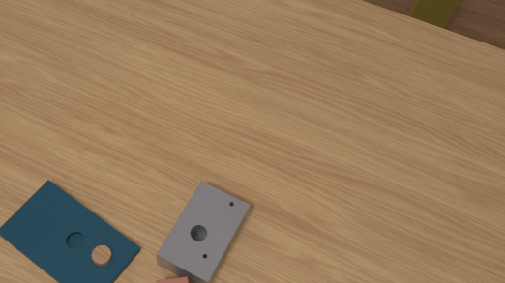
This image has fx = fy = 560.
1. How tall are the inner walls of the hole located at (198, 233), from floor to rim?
roughly 2.9 centimeters
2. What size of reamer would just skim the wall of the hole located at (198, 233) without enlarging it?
roughly 1.9 centimeters
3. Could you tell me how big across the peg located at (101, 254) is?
roughly 2.2 centimeters
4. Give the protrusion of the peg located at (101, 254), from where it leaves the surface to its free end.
roughly 0.6 centimeters
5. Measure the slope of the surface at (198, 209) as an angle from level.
roughly 0°
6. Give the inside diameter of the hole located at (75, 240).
roughly 2.1 centimeters
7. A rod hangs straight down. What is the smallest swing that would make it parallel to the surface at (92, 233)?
roughly 90°
